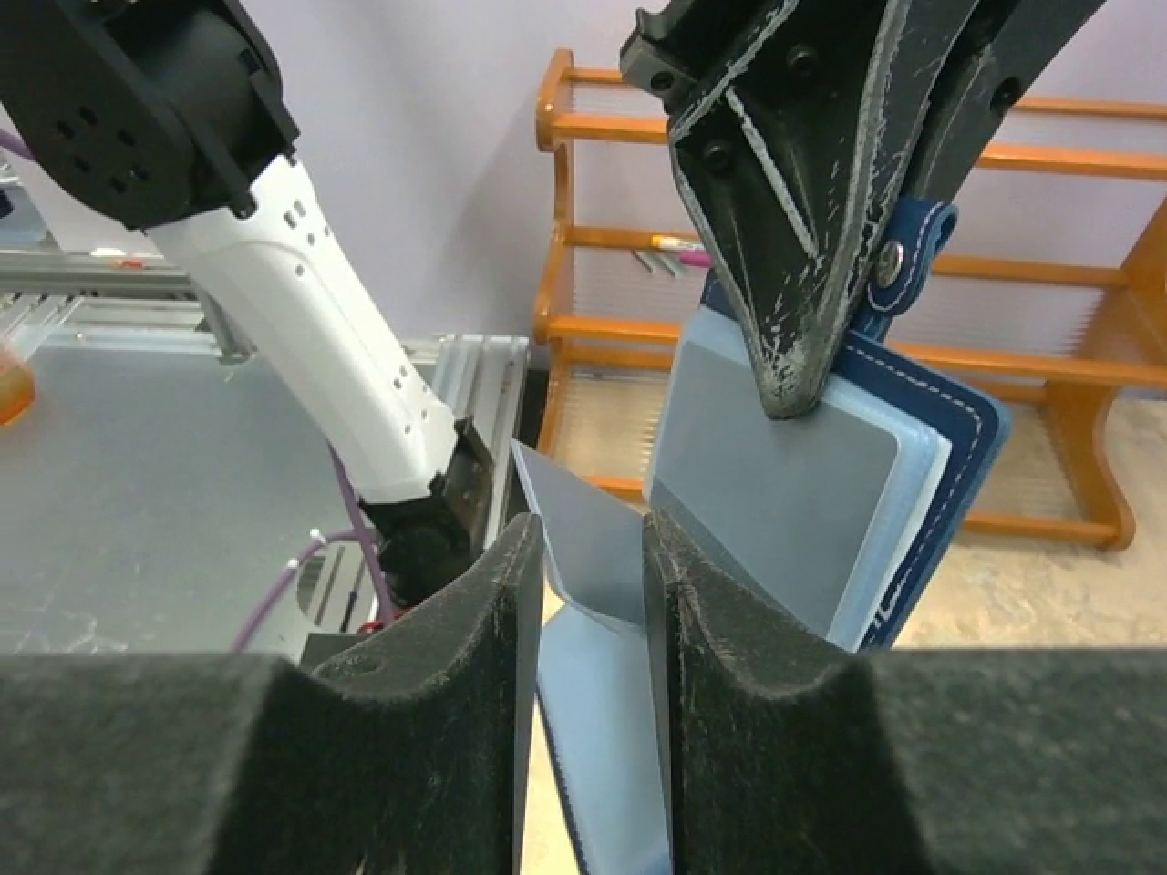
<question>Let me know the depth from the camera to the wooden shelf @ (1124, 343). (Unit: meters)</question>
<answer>0.584 meters</answer>
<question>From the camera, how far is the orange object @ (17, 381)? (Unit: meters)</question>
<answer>0.654 meters</answer>
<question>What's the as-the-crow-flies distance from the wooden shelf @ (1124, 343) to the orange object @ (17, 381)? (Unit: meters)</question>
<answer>0.975 meters</answer>
